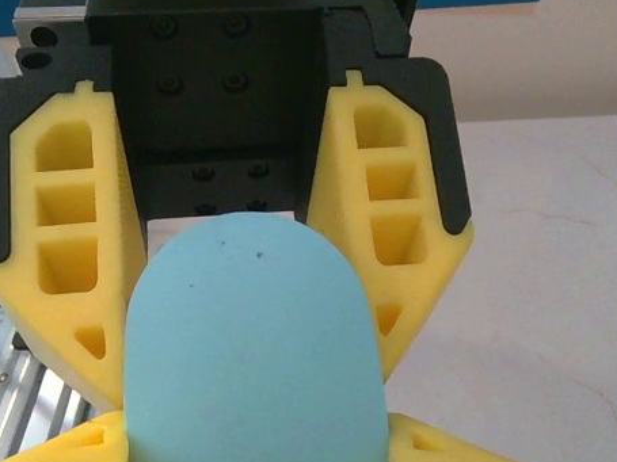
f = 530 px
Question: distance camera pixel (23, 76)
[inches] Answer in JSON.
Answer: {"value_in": 4.0}

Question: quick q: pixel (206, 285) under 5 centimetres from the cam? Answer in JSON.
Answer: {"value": false}

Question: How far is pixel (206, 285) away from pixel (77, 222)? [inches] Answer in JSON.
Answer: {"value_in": 1.4}

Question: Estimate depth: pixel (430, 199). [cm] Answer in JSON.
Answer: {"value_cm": 10.6}

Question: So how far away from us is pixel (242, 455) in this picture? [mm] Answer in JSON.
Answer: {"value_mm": 73}

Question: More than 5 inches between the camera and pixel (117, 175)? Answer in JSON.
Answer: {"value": false}

